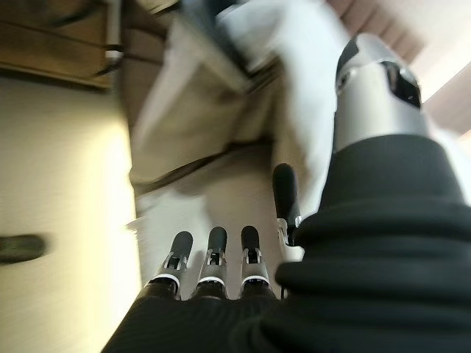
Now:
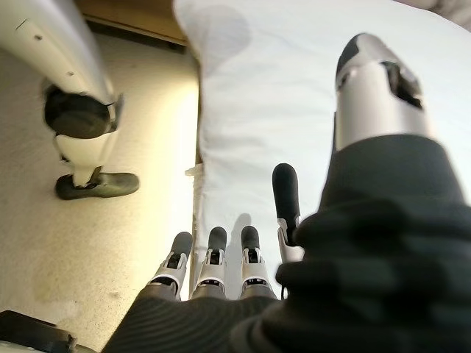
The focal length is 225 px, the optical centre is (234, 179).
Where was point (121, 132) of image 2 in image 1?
[37, 186]
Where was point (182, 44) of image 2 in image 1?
[100, 84]
